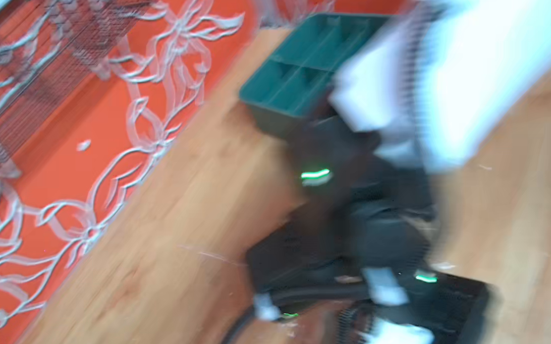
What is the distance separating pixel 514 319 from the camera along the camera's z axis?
38.4 centimetres

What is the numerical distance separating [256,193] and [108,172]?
0.326 meters

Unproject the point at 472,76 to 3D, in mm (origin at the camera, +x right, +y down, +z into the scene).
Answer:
(86, -39, 179)

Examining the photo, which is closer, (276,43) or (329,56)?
(329,56)

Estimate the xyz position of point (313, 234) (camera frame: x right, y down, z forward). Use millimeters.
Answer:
(25, 43, 251)

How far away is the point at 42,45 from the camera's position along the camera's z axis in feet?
1.696

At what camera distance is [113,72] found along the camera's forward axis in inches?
25.18

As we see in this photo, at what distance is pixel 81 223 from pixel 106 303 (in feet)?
0.610

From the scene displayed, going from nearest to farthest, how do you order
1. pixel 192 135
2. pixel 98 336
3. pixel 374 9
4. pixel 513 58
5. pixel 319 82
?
pixel 513 58
pixel 98 336
pixel 319 82
pixel 192 135
pixel 374 9

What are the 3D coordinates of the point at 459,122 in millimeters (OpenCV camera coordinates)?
(86, -21, 187)

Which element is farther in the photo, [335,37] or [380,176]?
[335,37]

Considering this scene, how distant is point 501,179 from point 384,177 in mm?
364

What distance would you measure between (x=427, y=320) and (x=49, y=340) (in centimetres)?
58.7

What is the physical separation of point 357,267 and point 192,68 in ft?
2.227

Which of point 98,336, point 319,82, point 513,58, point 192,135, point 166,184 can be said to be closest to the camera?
point 513,58

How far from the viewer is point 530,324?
37.9 centimetres

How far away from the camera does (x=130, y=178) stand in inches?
27.98

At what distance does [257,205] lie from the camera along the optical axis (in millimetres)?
568

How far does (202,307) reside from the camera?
0.480 m

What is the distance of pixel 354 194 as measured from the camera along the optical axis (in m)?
0.195

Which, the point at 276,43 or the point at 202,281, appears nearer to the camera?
the point at 202,281

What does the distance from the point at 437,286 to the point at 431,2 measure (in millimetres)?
193

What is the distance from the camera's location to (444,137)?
0.614ft
